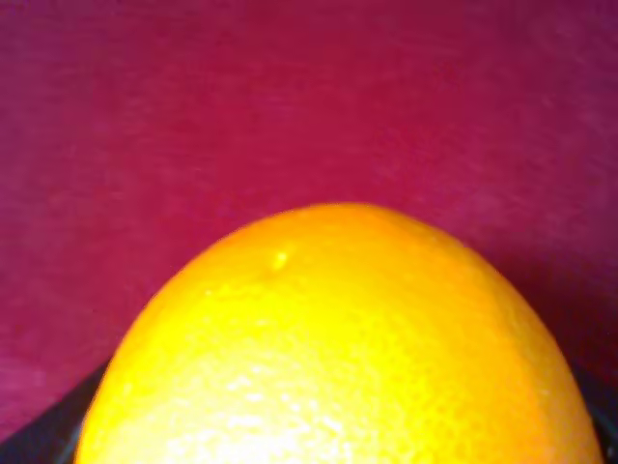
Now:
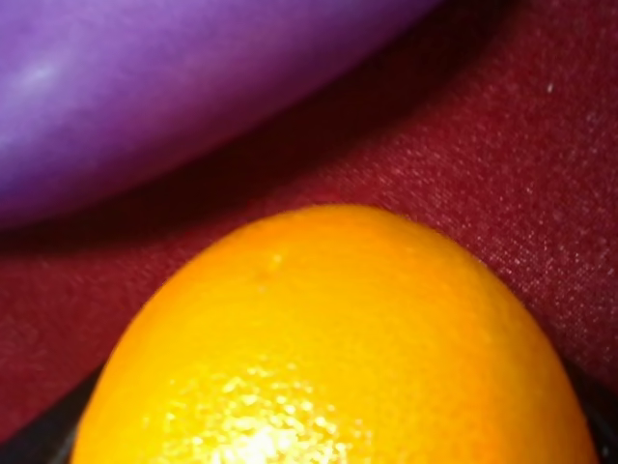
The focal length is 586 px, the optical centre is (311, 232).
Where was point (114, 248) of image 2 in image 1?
out of view
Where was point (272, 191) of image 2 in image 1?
out of view
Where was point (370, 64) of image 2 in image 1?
out of view
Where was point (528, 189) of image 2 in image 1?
out of view
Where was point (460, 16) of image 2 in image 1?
out of view
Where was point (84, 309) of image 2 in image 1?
out of view
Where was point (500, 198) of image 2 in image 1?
out of view
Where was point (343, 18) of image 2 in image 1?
out of view
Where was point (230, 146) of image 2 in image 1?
out of view
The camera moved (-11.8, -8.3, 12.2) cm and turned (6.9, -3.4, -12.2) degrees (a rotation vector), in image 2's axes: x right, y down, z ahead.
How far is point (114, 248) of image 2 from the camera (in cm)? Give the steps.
In image 1: out of view, so can't triangulate
Depth by eye ≈ 14.0 cm
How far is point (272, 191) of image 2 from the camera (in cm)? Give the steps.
In image 1: out of view, so can't triangulate
Depth by eye ≈ 13.2 cm
